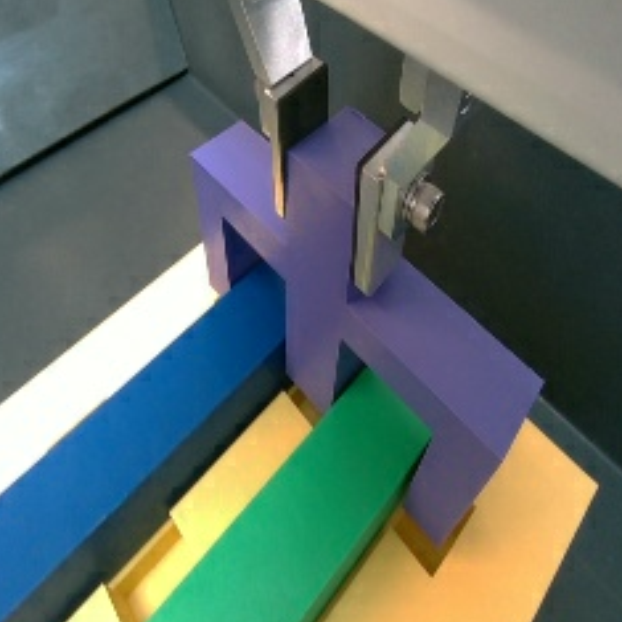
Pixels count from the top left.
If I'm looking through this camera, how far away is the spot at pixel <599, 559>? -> 0.223 meters, roughly.
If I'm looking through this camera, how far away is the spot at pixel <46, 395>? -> 0.216 meters, roughly.
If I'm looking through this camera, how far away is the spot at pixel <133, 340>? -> 0.232 meters, roughly.
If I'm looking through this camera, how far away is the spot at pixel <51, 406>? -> 0.213 meters, roughly.
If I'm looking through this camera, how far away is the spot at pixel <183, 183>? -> 0.377 meters, roughly.
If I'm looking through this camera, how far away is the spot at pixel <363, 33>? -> 0.290 meters, roughly.
